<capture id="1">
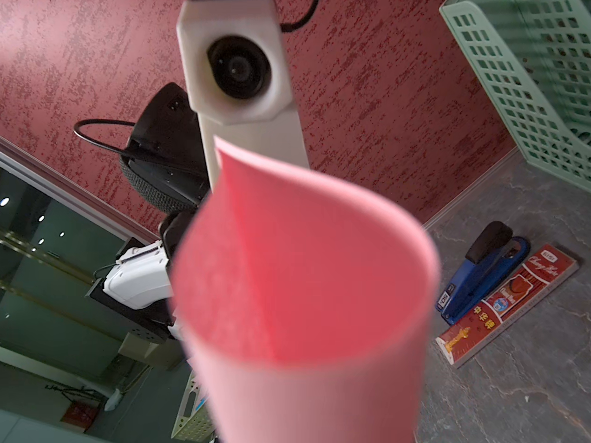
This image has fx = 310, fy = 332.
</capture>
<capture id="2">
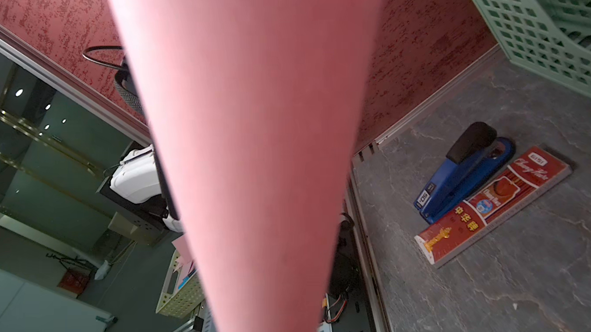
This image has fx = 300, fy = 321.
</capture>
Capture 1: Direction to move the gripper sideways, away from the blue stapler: left.
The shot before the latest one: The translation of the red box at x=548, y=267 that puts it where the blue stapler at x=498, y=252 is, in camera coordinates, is 0.040 m to the left, 0.019 m up and 0.041 m forward.
